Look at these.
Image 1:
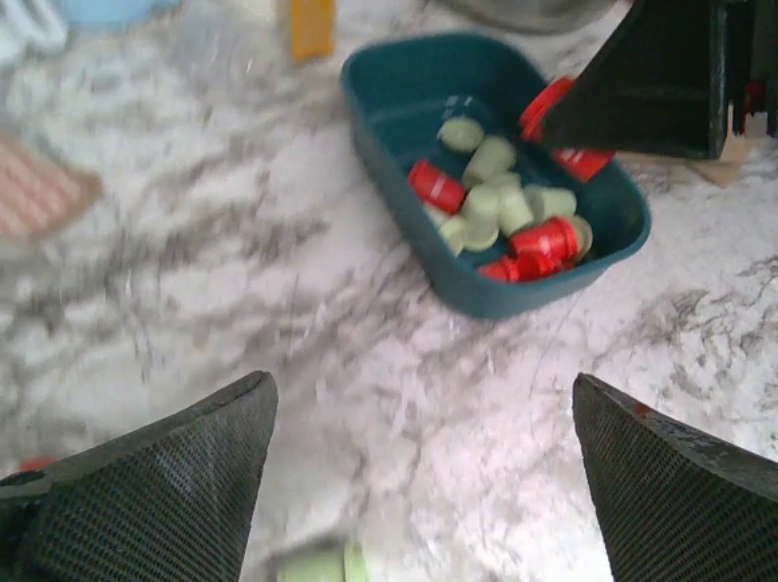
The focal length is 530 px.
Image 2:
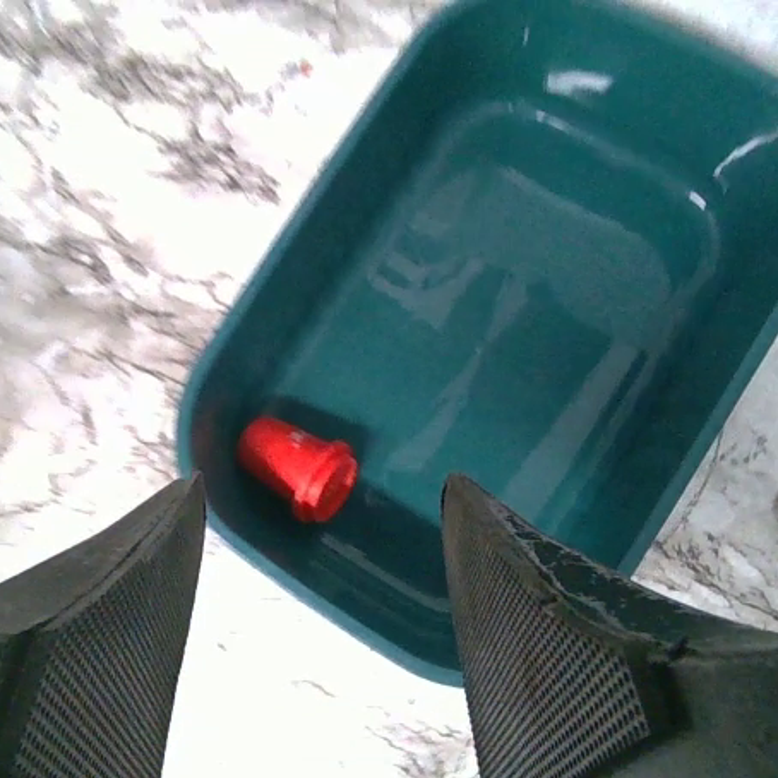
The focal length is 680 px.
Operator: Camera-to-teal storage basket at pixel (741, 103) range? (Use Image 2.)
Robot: 24.5 centimetres.
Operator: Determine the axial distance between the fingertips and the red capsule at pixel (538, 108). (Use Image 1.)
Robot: 15.5 centimetres.
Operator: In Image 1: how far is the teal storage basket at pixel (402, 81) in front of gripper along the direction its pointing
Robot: 35.6 centimetres.
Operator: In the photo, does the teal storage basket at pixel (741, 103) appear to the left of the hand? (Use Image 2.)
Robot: No.
